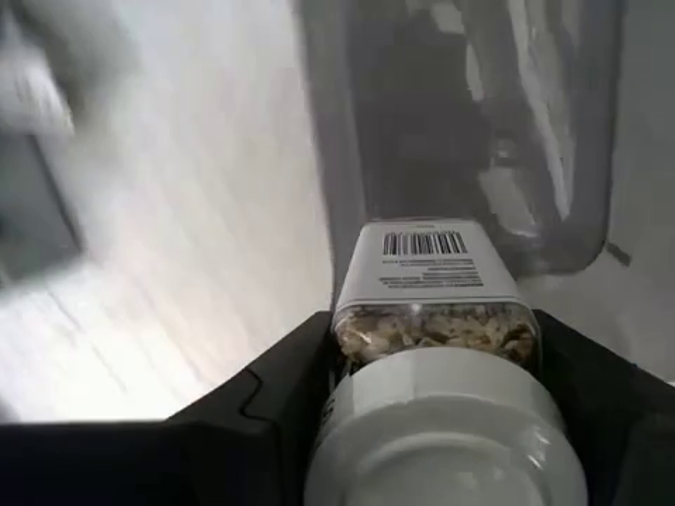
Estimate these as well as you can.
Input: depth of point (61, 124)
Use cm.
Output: About 24.2 centimetres.
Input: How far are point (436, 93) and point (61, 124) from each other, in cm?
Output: About 18.6 centimetres.
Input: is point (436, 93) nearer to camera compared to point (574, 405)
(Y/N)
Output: N.
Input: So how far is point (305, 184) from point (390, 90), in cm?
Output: About 6.3 centimetres.
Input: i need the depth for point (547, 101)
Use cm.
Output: About 19.6 centimetres.
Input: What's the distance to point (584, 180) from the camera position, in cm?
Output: About 20.5 centimetres.
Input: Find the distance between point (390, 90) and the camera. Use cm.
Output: About 21.1 centimetres.
